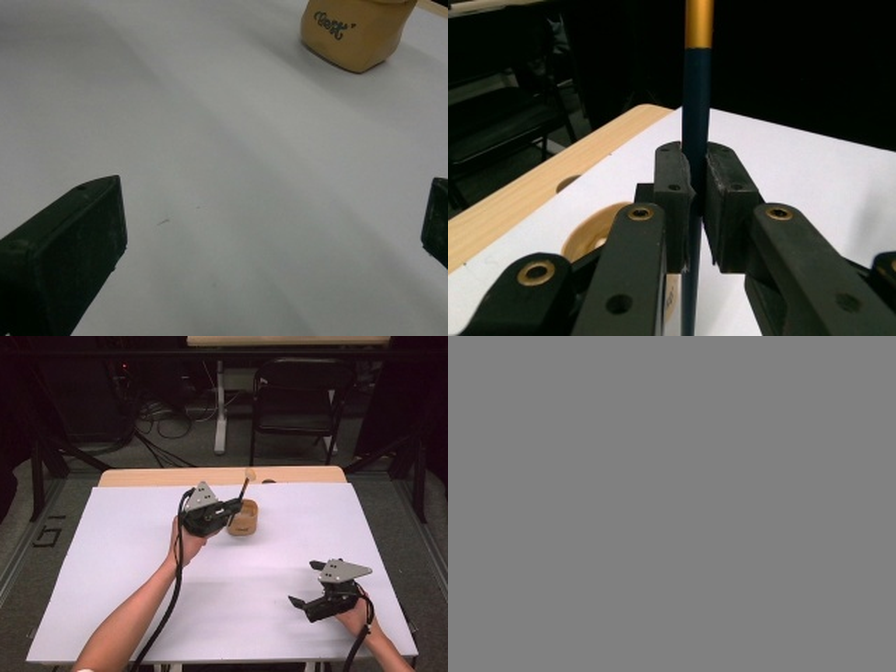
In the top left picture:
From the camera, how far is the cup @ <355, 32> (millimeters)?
225 millimeters

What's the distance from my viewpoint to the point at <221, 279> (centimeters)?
14.0 centimeters

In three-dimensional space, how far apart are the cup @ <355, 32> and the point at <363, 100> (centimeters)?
5.2 centimeters

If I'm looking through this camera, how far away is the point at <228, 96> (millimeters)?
226 millimeters

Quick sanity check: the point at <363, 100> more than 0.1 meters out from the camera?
Yes

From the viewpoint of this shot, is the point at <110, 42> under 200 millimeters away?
No

